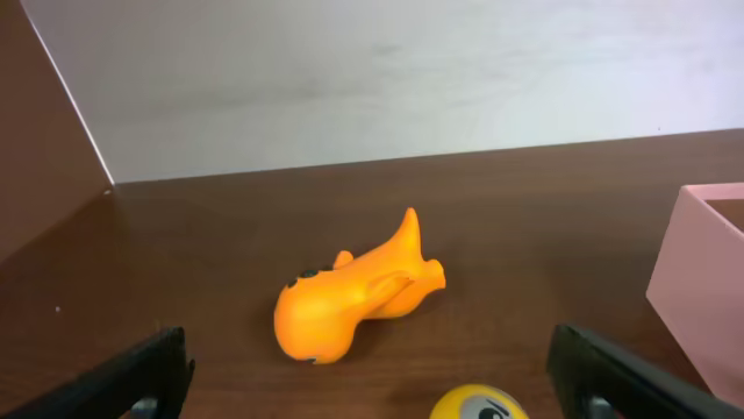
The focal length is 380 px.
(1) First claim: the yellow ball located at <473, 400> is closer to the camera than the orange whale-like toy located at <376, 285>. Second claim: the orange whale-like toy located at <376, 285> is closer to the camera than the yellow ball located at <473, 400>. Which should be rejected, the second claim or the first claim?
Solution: the second claim
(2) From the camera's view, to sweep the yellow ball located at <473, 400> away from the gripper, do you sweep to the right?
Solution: yes
